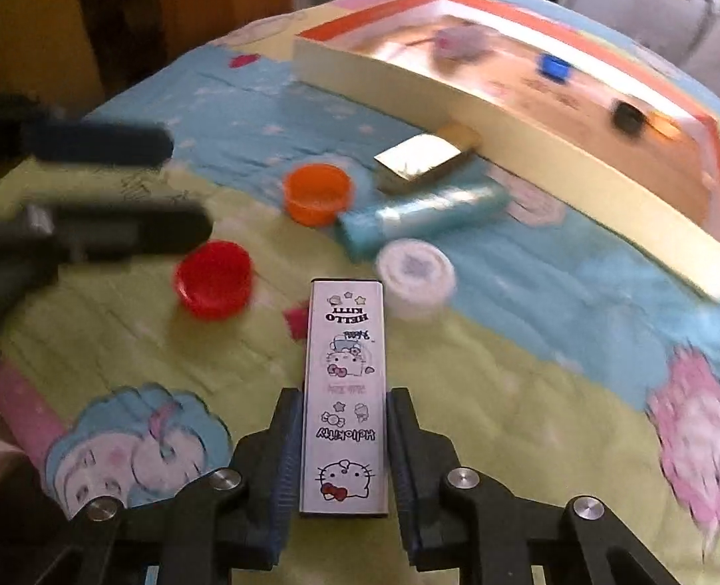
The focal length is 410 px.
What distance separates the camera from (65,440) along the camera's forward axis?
114 mm

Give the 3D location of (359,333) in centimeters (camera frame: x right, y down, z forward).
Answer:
(0.0, 1.3, 12.9)

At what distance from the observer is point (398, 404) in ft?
0.362

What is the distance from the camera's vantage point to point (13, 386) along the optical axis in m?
0.121

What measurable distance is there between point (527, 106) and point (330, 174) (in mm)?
157

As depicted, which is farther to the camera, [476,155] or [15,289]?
[476,155]

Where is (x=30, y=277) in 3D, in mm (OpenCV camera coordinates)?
(-72, -3, 69)

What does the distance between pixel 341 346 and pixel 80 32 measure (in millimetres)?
287

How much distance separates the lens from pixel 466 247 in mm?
172

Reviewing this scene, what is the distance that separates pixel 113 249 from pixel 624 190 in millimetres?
210

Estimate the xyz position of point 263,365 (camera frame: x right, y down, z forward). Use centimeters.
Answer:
(-3.3, 2.5, 13.8)

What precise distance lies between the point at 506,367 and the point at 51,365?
17.7 cm

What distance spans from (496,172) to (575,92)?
0.153 metres

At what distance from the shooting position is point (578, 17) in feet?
1.521

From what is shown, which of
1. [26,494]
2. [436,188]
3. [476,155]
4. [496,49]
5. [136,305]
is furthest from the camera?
[496,49]

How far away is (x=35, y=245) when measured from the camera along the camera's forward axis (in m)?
0.069

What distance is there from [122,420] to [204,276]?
0.063m

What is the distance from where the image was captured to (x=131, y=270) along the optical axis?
0.155m

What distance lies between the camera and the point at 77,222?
7.9 cm

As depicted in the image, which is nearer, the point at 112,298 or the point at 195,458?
the point at 195,458

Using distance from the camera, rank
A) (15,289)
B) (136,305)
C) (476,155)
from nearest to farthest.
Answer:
(15,289)
(136,305)
(476,155)

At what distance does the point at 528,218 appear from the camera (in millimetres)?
185

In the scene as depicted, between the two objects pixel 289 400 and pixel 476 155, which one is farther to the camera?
pixel 476 155
